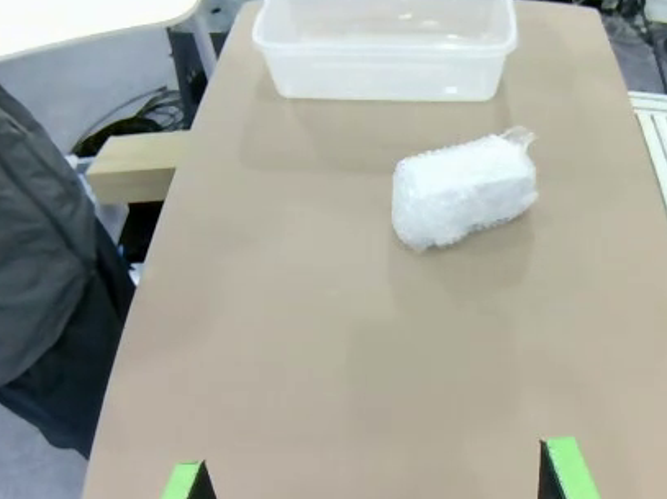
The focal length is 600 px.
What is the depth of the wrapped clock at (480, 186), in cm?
62.4
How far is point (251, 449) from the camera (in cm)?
52.2
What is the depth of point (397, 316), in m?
0.59
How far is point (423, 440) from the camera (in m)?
0.52
